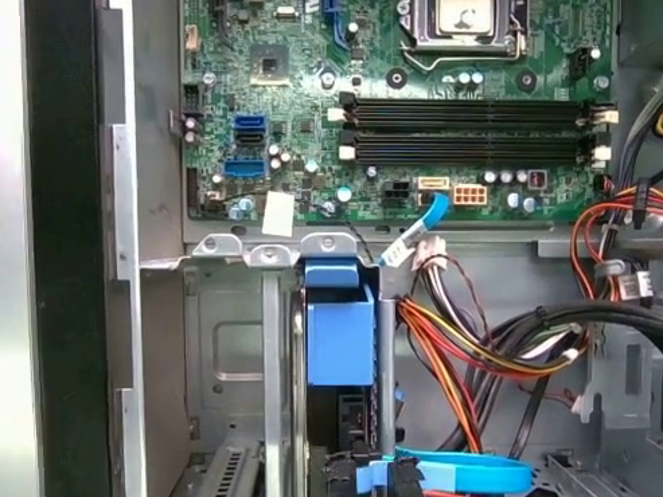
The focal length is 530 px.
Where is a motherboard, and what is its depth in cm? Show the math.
Location: (359, 82)
Edge pixels: (183, 87), (611, 87)
Size in pixels = 611 - 183 = 428 px
Real size ≈ 24.7 cm
Depth = focal length * real size / size in pixels = 530 * 24.7 / 428 = 30.6 cm
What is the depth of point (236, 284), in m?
0.32
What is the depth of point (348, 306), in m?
0.17
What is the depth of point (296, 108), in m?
0.30
